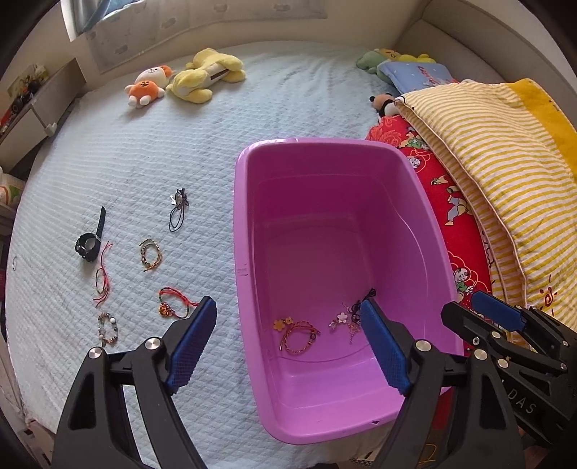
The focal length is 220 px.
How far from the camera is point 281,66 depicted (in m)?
0.651

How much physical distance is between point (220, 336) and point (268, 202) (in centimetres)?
24.4

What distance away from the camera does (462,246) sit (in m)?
0.232

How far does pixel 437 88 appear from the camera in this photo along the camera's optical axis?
27.2cm

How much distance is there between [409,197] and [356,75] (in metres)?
0.734

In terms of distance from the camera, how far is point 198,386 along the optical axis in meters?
0.305

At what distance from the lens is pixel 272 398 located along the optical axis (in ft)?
0.581

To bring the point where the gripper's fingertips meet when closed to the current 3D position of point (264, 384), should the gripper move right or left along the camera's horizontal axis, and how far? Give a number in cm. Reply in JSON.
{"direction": "left", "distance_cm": 2.2}

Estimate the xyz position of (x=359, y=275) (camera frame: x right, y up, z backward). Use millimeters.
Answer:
(134, -65, -405)

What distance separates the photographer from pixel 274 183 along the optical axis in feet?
1.083

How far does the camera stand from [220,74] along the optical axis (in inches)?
21.41

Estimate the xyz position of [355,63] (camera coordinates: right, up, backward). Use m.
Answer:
(0.300, 0.799, -0.722)

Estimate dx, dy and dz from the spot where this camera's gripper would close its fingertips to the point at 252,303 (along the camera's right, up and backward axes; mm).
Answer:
(-34, -22, -66)

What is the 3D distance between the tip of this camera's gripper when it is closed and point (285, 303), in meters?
0.255

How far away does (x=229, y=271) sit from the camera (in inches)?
15.14

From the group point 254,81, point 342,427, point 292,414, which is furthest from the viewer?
point 254,81

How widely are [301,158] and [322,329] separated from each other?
0.929 ft

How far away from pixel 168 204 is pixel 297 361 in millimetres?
403

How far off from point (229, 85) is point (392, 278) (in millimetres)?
732

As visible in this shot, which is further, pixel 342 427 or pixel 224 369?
pixel 224 369

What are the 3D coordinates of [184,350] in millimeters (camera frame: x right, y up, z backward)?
(-44, -46, -78)

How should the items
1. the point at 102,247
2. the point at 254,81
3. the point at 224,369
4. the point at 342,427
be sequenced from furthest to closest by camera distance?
the point at 254,81
the point at 102,247
the point at 224,369
the point at 342,427

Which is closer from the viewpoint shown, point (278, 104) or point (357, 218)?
point (357, 218)

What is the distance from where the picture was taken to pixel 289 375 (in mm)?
330

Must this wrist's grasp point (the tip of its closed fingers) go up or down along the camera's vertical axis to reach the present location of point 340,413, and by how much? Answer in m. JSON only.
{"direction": "down", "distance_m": 0.158}

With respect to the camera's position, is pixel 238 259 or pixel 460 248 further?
pixel 460 248

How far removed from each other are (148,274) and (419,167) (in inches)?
20.57
